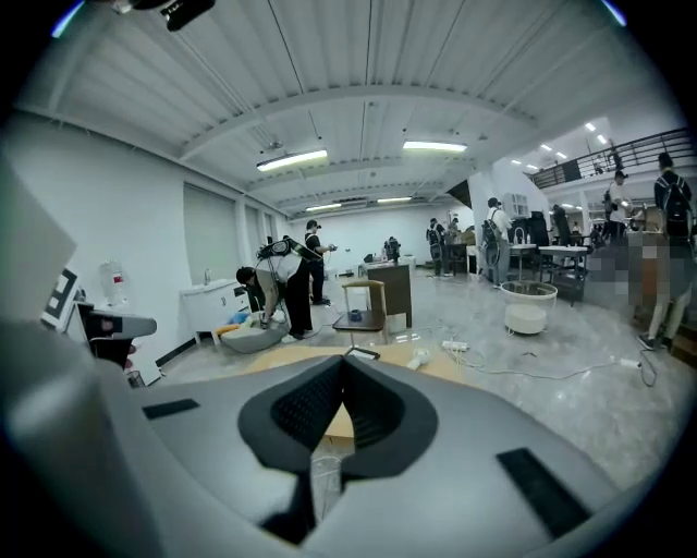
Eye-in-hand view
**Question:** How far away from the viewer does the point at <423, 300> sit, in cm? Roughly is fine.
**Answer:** 266 cm

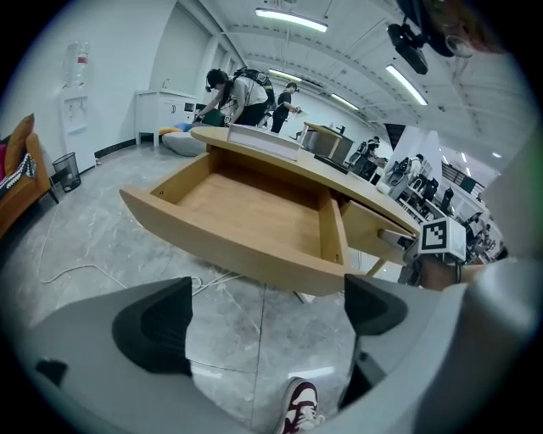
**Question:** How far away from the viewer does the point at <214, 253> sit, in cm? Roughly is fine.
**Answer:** 17 cm

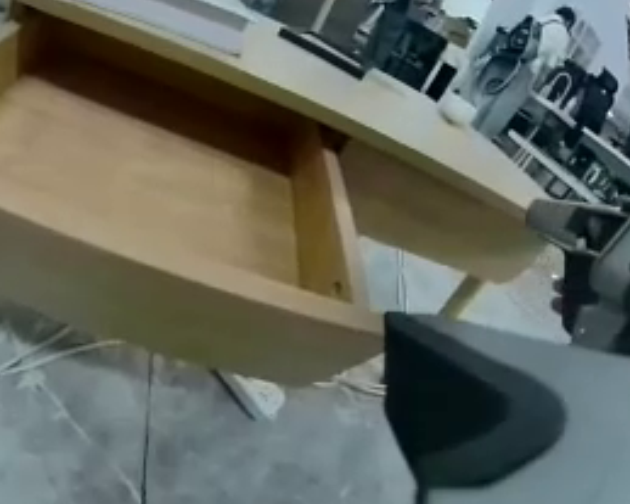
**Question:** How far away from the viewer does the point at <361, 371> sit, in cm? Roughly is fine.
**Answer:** 80 cm

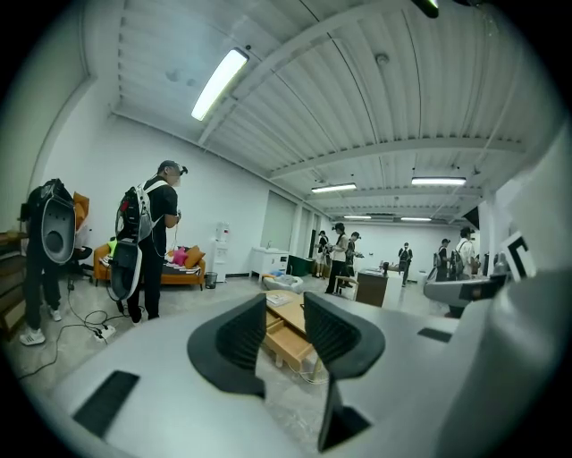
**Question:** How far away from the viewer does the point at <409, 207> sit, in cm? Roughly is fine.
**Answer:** 390 cm

